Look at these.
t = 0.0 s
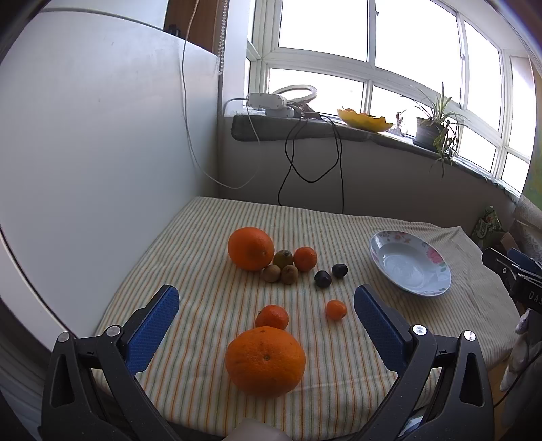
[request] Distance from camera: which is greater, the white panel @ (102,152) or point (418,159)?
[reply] point (418,159)
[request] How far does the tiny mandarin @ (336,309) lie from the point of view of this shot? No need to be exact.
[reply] About 23 cm from the camera.
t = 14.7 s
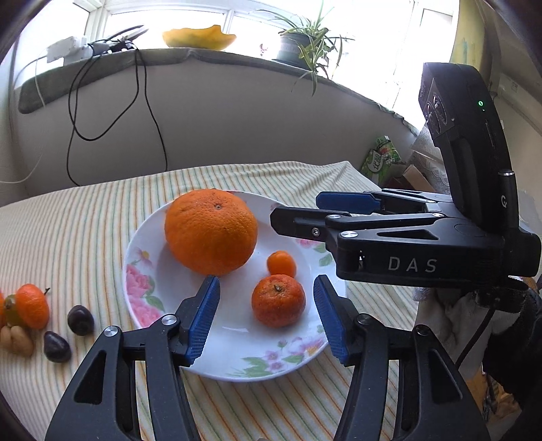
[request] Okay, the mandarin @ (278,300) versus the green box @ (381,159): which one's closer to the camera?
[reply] Looks like the mandarin.
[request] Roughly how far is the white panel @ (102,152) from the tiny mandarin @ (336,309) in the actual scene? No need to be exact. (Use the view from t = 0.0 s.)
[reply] Roughly 35 cm in a straight line.
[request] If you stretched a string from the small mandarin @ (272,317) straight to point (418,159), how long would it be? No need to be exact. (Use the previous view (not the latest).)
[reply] The distance is about 69 cm.
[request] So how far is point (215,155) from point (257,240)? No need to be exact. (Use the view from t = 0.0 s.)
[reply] It comes to 43 cm.
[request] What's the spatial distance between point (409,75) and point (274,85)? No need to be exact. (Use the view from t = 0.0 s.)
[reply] approx 98 cm
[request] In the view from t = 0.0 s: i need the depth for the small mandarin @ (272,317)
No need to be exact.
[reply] It's roughly 21 cm from the lens.
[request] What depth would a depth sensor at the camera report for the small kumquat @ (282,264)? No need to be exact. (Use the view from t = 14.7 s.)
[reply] Maybe 17 cm.
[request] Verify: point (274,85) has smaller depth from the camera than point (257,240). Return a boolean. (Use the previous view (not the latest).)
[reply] false
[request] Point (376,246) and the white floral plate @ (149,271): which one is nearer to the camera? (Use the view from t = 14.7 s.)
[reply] Point (376,246) is nearer.
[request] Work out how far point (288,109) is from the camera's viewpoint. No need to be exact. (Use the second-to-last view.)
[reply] I'd estimate 57 cm.
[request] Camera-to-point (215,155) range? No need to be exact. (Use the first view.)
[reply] Maybe 61 cm.
